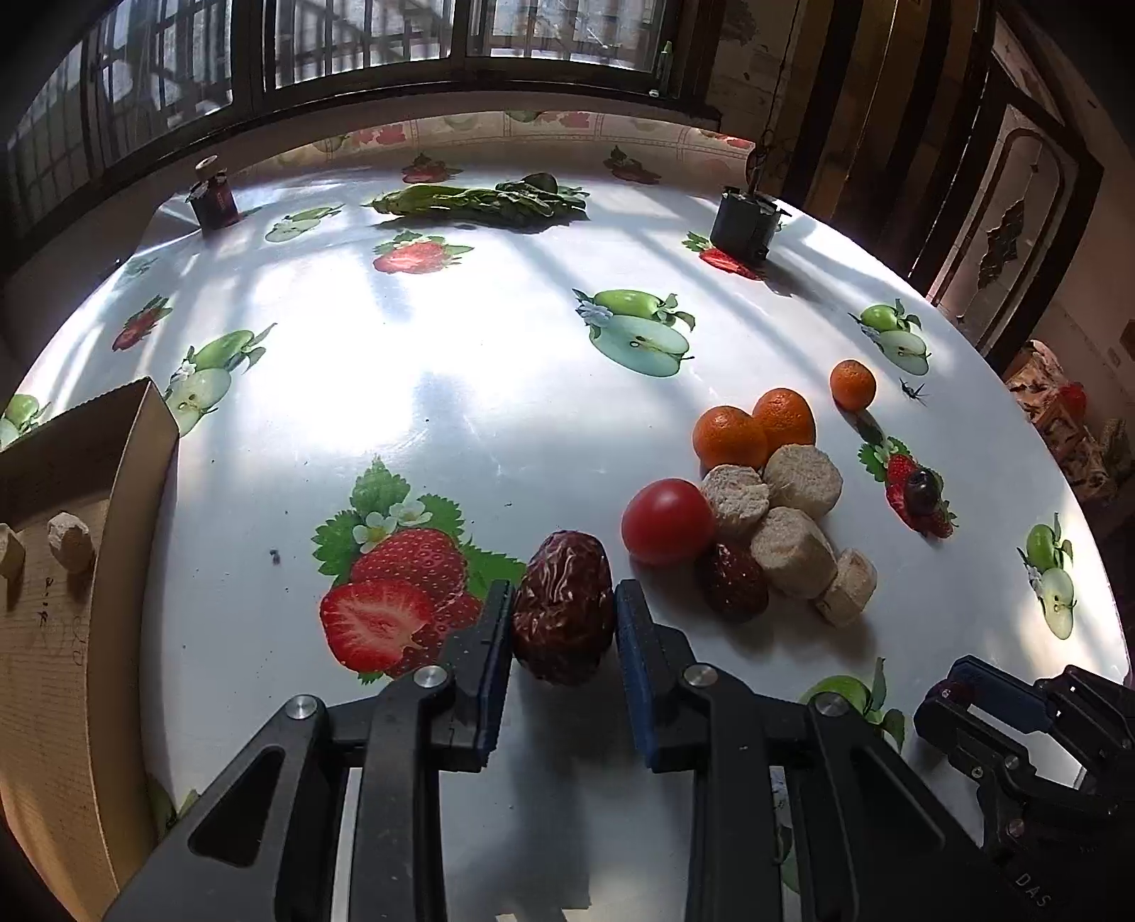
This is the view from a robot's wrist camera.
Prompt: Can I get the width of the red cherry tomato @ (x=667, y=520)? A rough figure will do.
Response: 31 millimeters

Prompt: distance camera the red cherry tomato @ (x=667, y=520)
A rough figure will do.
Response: 139 millimeters

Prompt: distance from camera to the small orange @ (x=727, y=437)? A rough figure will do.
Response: 166 millimeters

